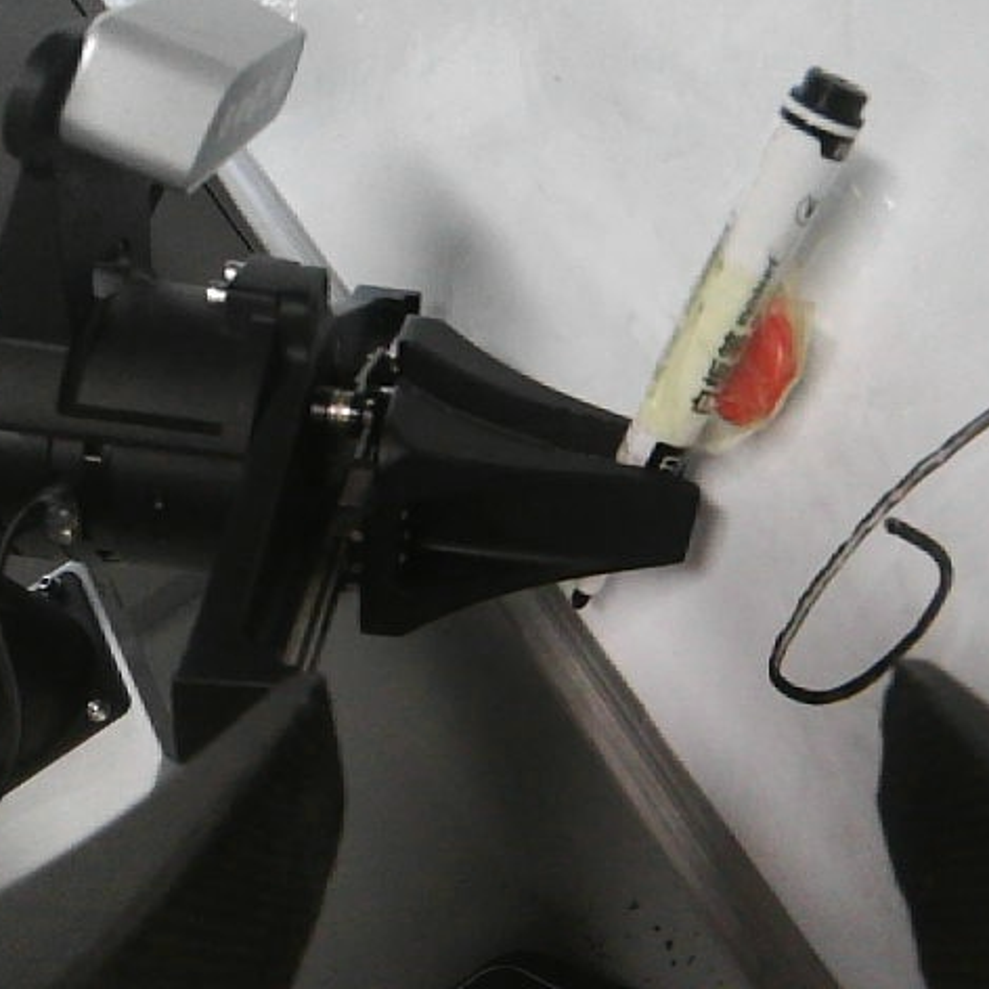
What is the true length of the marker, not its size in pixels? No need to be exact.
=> roughly 9 centimetres
